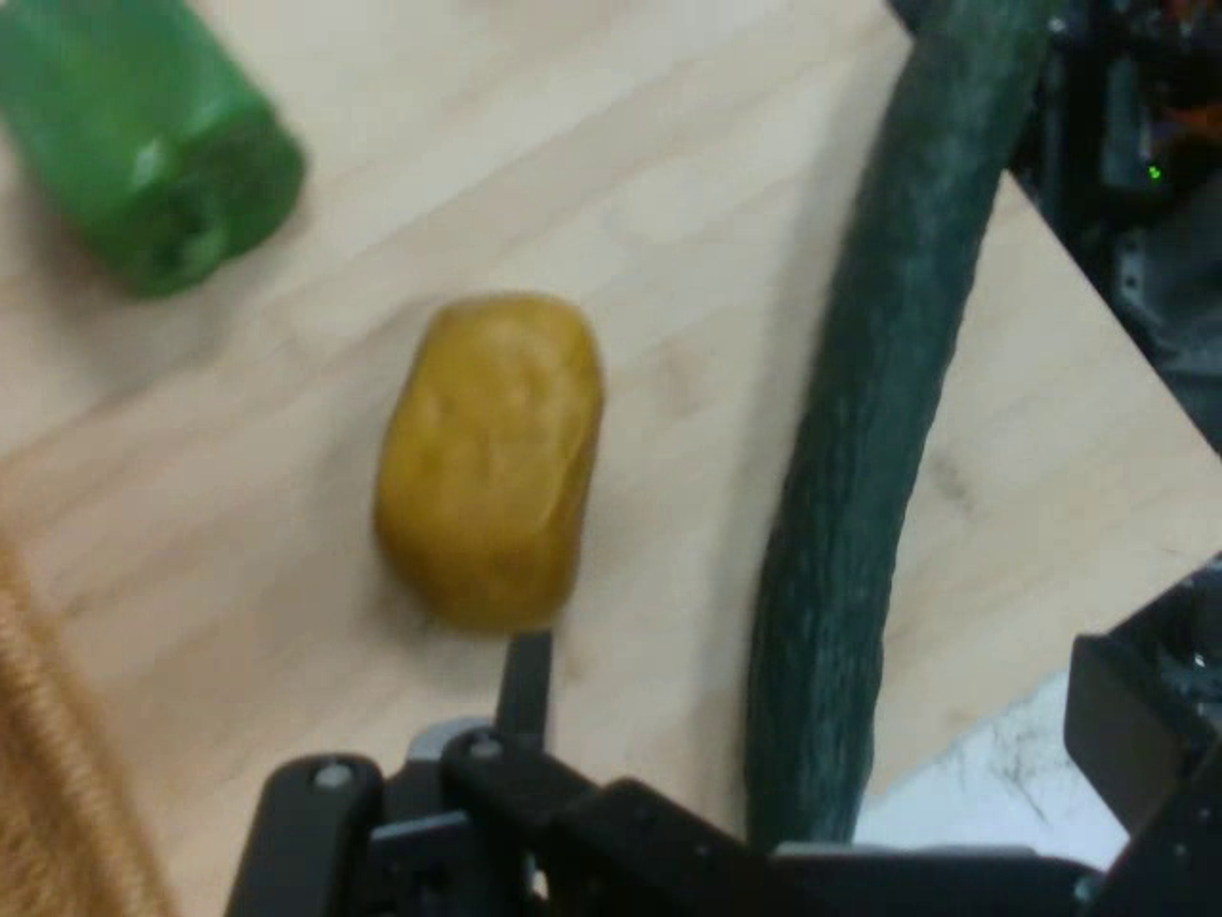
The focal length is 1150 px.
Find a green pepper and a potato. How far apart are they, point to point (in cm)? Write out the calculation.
Green pepper: pixel (142, 144), depth ≈ 29.2 cm
Potato: pixel (487, 459), depth ≈ 29.3 cm
Gap in the image plane ≈ 11.7 cm
Depth gap = 29.3 - 29.2 = 0.1 cm
Total distance = √(gap in the image plane² + depth gap²) = √(11.7² + 0.1²) = 11.7 cm
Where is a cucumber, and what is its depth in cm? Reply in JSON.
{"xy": [879, 440], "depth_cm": 31.1}
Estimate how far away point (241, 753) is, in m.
0.324
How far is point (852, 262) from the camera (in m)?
0.332
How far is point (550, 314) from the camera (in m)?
0.307
